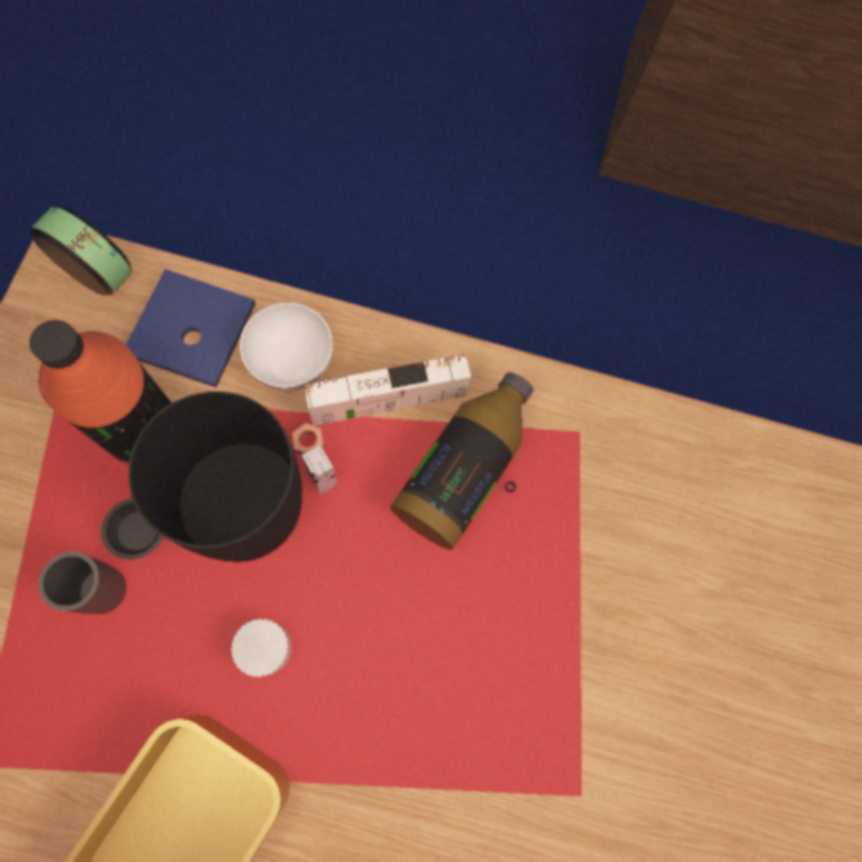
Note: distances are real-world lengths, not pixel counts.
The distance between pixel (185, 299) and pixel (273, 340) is 92 millimetres.
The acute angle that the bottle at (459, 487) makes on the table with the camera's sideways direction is 56 degrees.
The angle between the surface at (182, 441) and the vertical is 3 degrees.
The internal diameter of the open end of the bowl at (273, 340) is 79 millimetres.
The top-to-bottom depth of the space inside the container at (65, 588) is 70 millimetres.
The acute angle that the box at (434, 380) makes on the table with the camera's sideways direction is 13 degrees.
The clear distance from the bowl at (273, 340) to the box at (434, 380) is 7 millimetres.
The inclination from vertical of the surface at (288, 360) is 90 degrees.
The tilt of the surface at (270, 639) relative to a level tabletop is 0 degrees.
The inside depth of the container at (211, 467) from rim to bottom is 118 millimetres.
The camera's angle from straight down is 18 degrees.
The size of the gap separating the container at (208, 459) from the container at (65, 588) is 54 millimetres.
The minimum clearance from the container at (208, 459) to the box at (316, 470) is 5 millimetres.
